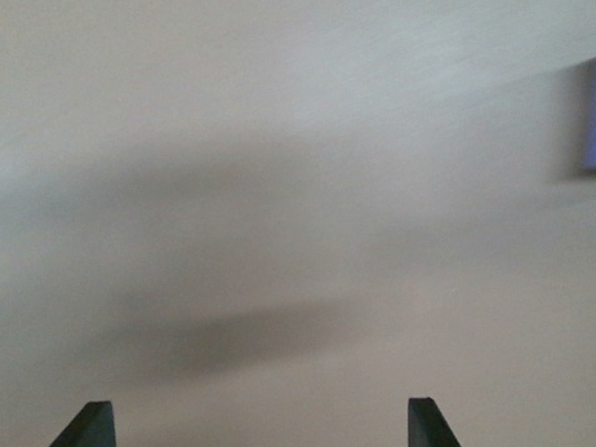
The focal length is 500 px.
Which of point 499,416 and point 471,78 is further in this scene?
point 499,416

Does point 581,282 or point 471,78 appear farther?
point 581,282

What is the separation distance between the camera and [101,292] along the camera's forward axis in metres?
0.29

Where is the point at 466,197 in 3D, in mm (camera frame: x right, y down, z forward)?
(93, -15, 278)

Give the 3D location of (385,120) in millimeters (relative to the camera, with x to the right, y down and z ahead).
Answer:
(47, -55, 269)

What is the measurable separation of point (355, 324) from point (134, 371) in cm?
13.4

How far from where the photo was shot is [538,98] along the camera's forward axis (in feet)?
0.88

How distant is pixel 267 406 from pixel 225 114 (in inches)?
6.81

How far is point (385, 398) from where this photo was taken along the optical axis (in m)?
0.30

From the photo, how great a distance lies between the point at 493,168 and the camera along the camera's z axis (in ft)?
0.90

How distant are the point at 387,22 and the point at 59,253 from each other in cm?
22.0

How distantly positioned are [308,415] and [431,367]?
79 millimetres

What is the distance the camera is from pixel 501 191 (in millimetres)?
277

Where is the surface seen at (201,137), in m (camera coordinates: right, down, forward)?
(-0.052, -0.046, 0.270)

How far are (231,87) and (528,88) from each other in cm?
15.9

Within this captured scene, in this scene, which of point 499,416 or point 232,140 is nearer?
point 232,140

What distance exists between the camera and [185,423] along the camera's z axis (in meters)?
0.30

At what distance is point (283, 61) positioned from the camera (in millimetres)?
263

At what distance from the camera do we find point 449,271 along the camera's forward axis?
0.28 m

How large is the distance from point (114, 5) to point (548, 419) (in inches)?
13.53

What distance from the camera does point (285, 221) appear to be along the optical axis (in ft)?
0.92
